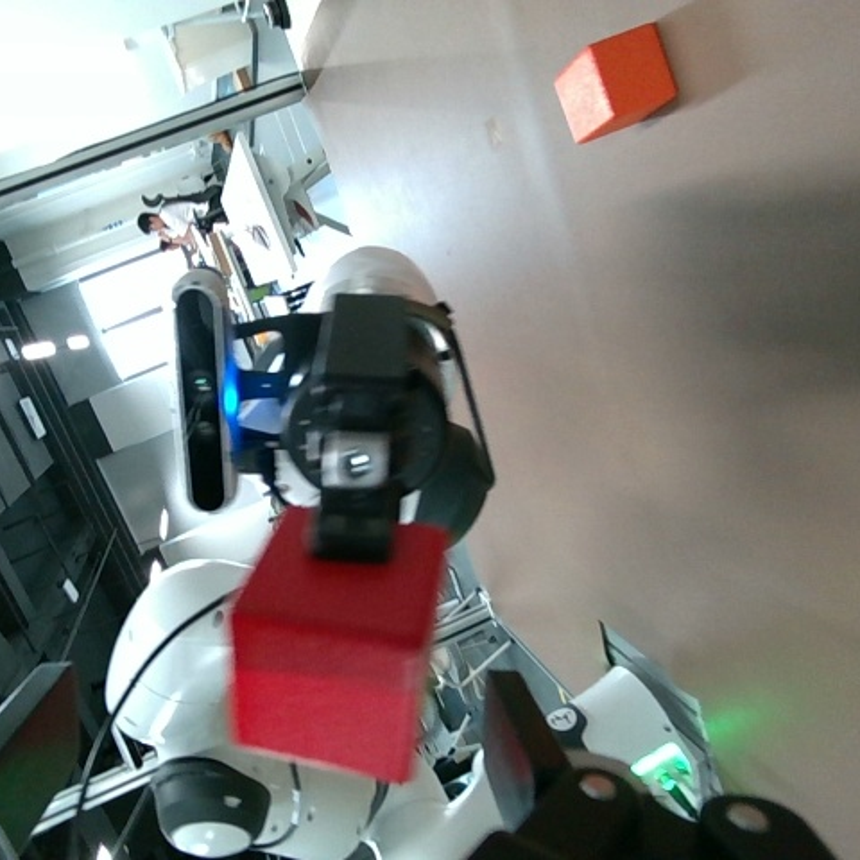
Is the red block seen at (619, 81) found on the right side of the jaws from the camera's view?
A: No
B: Yes
Answer: B: Yes
How far away along the pointing direction is the red block seen at (619, 81) from the gripper fingertips?
A: 12.2 inches
B: 21.9 inches
Answer: A: 12.2 inches
